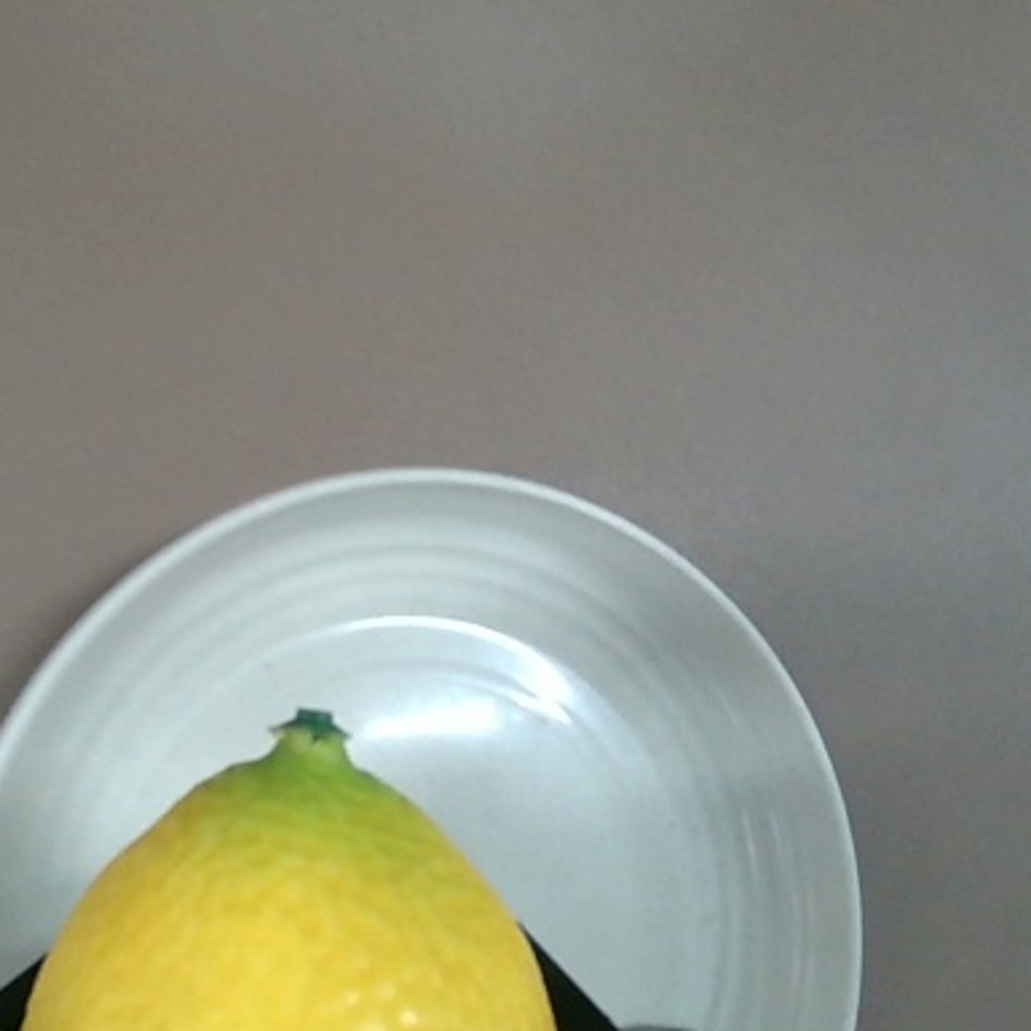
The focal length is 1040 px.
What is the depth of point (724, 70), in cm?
28.4
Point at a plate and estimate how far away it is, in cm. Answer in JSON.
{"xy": [633, 737], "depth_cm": 24.2}
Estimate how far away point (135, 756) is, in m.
0.212
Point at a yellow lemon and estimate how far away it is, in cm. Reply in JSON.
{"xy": [285, 1008], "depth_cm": 10.0}
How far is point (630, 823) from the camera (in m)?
0.242
